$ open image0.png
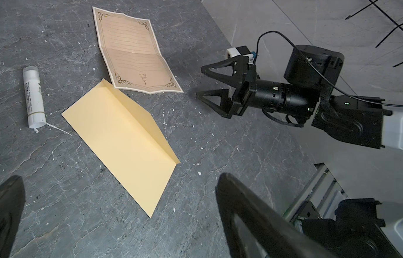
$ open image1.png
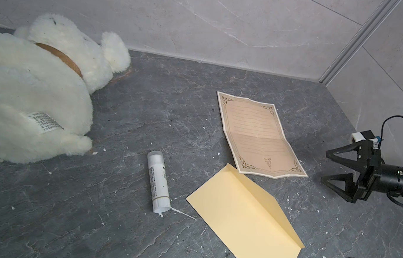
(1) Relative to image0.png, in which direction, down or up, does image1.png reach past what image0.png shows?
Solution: up
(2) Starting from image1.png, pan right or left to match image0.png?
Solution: right
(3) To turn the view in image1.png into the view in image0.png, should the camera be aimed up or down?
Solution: down
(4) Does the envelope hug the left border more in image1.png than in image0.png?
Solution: no
